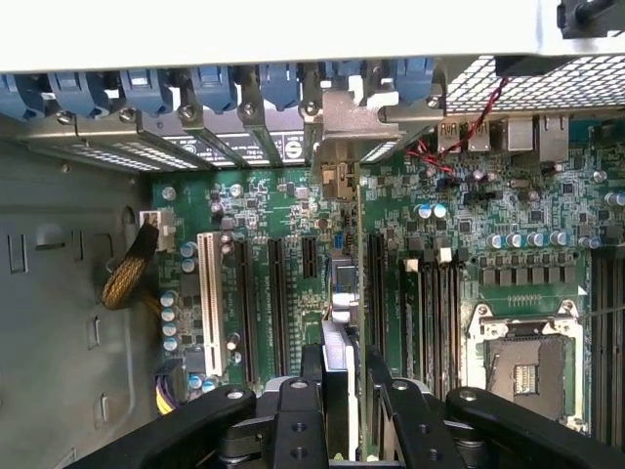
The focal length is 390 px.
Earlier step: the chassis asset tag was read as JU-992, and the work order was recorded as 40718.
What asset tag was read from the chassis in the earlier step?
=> The chassis asset tag was read as JU-992.
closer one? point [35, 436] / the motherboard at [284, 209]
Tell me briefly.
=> Looking at point [35, 436] and the motherboard at [284, 209], what sits nearer the lens is point [35, 436].
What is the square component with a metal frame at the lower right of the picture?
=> It is a CPU socket.
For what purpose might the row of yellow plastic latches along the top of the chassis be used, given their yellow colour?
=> The latches are blue, not yellow.
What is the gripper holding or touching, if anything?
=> A circuit card, seen edge-on
